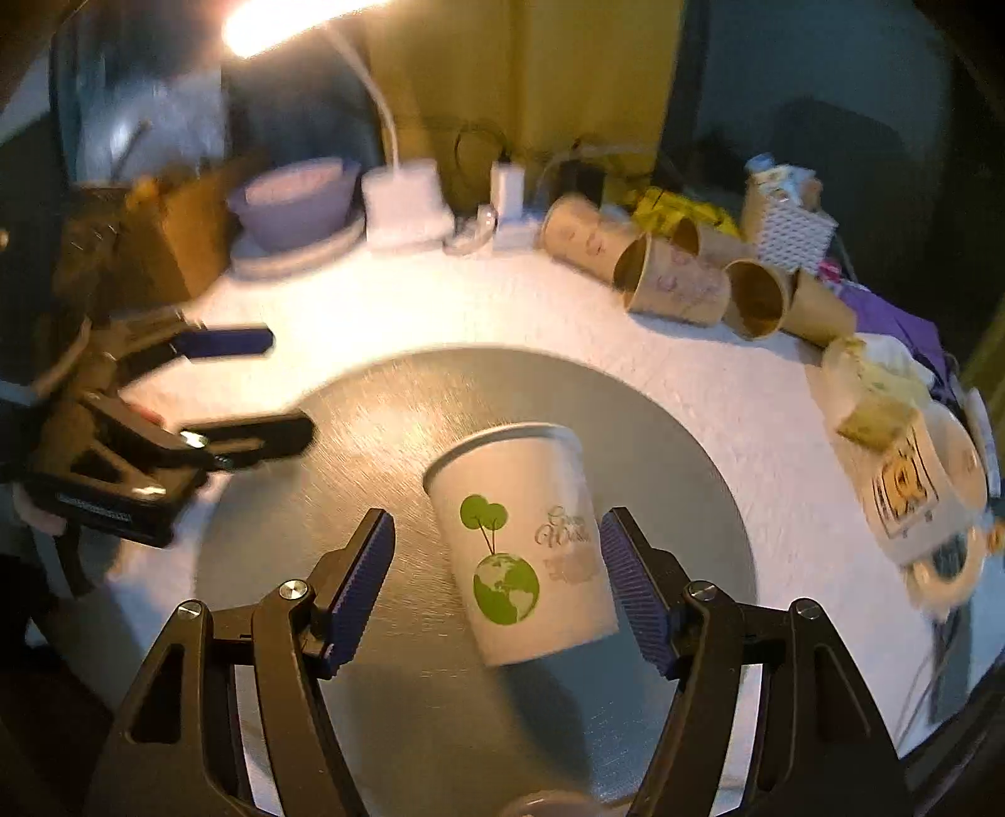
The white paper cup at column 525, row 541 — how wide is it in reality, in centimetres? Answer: 5.5 centimetres
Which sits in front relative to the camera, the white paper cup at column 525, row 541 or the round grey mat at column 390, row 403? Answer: The white paper cup
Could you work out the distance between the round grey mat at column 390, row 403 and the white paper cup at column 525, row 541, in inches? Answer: 6.2 inches
